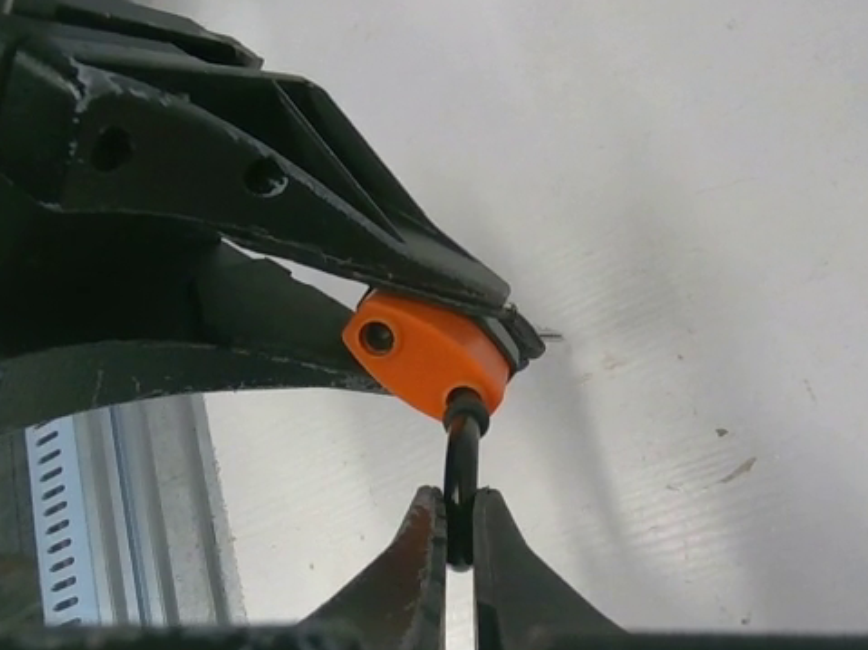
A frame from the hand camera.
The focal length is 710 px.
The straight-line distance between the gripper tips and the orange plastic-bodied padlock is 0.041 m.
